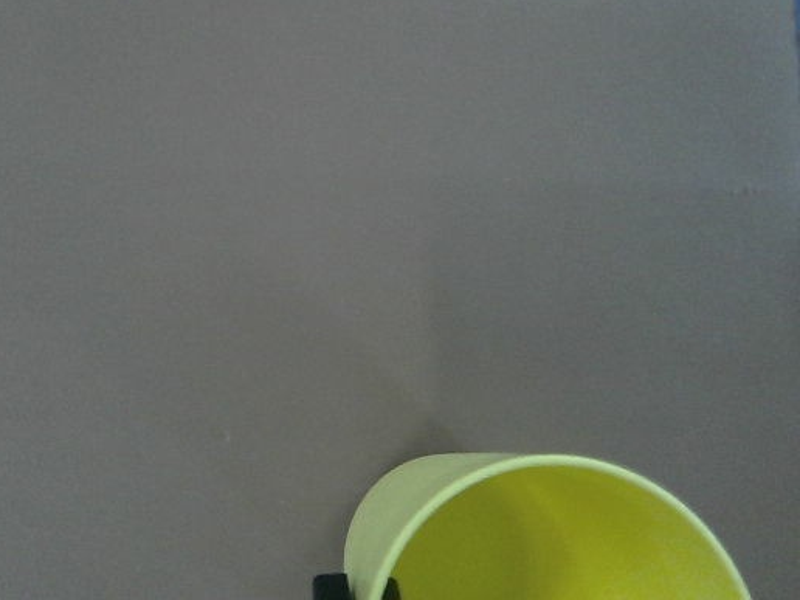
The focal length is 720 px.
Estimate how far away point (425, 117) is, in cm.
22.7
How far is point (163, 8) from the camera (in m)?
0.222
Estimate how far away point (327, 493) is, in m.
0.209
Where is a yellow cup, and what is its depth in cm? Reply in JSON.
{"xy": [492, 526], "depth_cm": 21.2}
